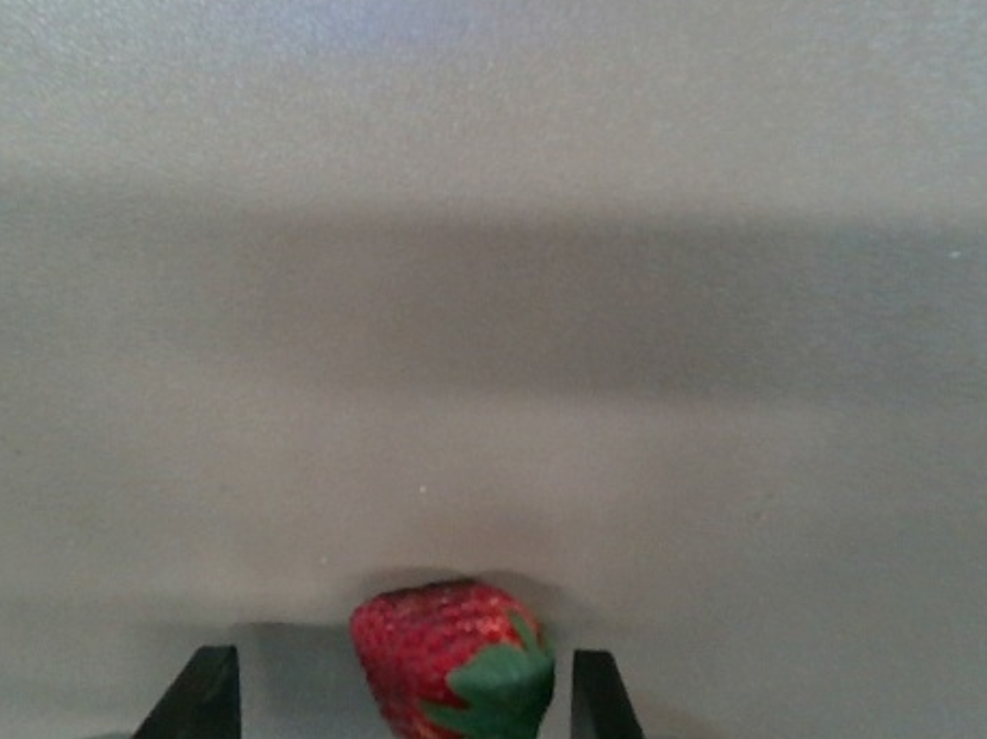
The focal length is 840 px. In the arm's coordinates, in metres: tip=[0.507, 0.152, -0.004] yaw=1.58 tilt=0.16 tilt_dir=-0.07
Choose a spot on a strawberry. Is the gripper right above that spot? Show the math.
Strawberry: at (453, 656)
Going straight down, the gripper lands at: (411, 688)
Gap right in the image ≈ 0.009 m
Gap up in the image ≈ 0.020 m
Image right, in the arm's axes = (cos(yaw), sin(yaw)) = (cos(1.58), sin(1.58)) = (-0.009, 1.000)
Image up, in the arm's axes = (-sin(yaw), cos(yaw)) = (-1.000, -0.009)
Move = gap right × image right + gap up × image up = 0.009 × (-0.009, 1.000) + 0.020 × (-1.000, -0.009) = (-0.020, 0.009) m
Goal = tip + move = (0.507, 0.152) + (-0.020, 0.009) = (0.487, 0.161) m
Distance to move = √((-0.020)² + 0.009²) = 0.022 m
Lined up (within 0.02 m)? 0.022 ≥ 0.02, so no
